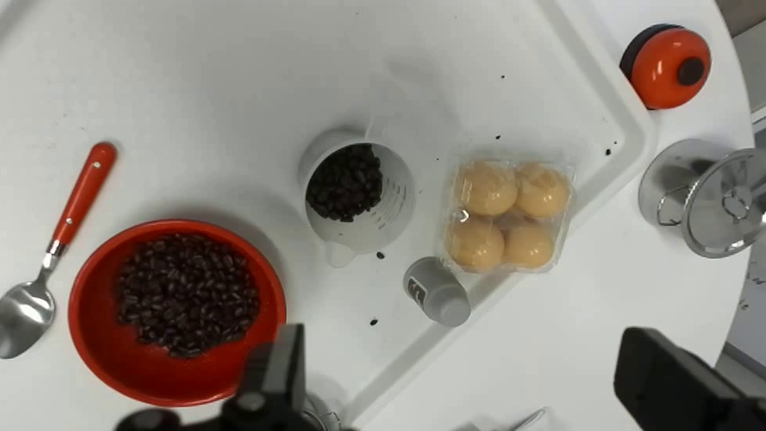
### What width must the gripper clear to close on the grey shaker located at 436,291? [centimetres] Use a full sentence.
The physical width of the grey shaker located at 436,291 comes out to 4.3 cm.

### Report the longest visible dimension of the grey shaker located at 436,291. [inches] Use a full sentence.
Judging from the image, the grey shaker located at 436,291 is about 2.9 in long.

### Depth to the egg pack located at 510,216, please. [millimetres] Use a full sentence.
Looking through the camera, the egg pack located at 510,216 is about 502 mm away.

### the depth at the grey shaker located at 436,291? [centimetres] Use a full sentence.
The grey shaker located at 436,291 has a depth from the camera of 50.4 cm.

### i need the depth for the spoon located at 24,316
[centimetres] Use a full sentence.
The distance between the lens and the spoon located at 24,316 is 47.3 cm.

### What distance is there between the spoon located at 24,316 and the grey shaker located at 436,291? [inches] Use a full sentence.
The estimated distance from the grey shaker located at 436,291 to the spoon located at 24,316 is 13.7 in.

